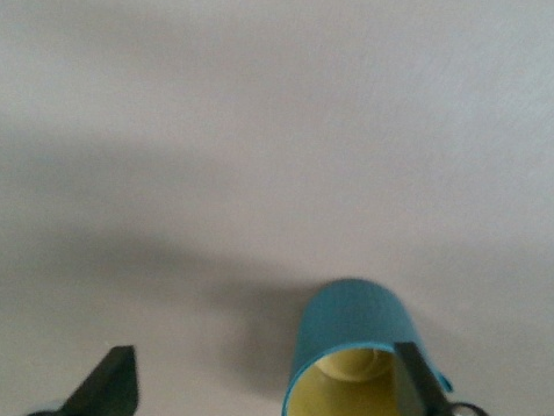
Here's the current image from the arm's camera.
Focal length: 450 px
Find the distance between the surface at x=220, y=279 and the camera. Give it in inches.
Looks like 12.0 inches.
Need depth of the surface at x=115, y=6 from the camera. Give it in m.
The camera is 0.273 meters from the surface at x=115, y=6.
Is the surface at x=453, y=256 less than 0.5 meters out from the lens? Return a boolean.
True
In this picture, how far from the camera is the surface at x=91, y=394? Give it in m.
0.123 meters from the camera.
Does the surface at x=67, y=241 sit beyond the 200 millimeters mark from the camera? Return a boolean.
True
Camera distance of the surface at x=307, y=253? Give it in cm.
About 29.6 centimeters.
